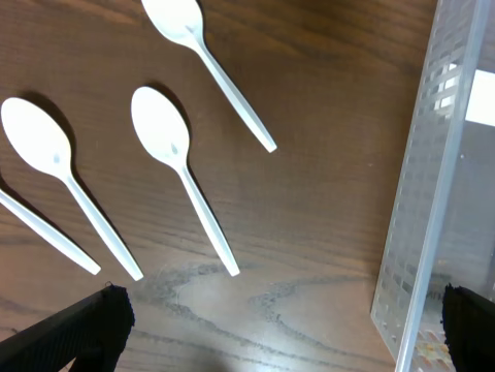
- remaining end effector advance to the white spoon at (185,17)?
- 8.7 inches.
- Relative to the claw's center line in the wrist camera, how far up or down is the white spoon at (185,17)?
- Around 3.0 inches up, I think.
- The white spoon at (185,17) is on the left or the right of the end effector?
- From what I can see, left.
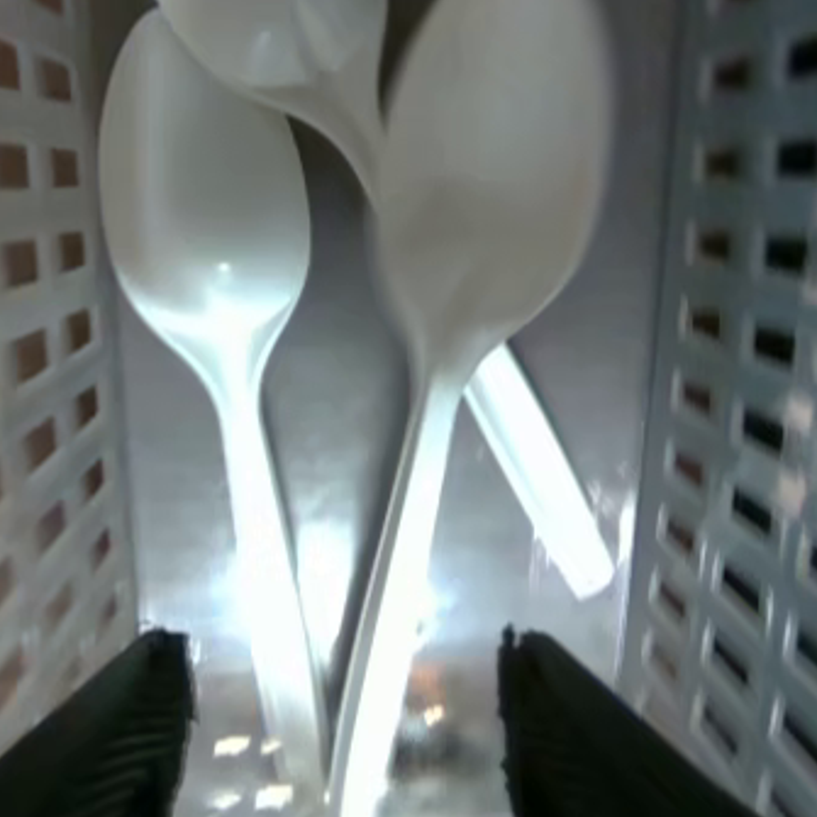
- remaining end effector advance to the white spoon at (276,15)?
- 3.2 inches.
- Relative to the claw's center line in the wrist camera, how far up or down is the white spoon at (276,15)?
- Around 2.8 inches up, I think.
